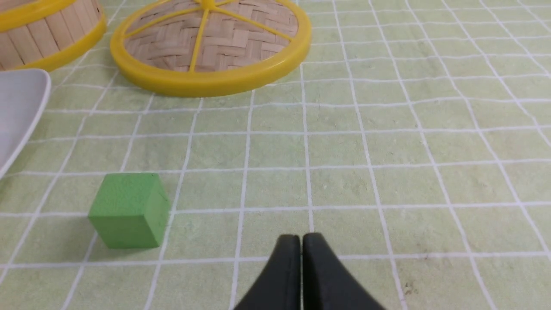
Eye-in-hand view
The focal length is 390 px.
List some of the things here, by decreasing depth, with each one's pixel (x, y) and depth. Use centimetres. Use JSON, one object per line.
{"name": "yellow woven basket", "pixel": [46, 35], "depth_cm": 40.4}
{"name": "yellow woven basket lid", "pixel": [191, 48], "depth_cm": 39.7}
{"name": "white plate", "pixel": [25, 94], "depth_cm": 36.4}
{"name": "green block", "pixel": [128, 210], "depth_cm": 23.6}

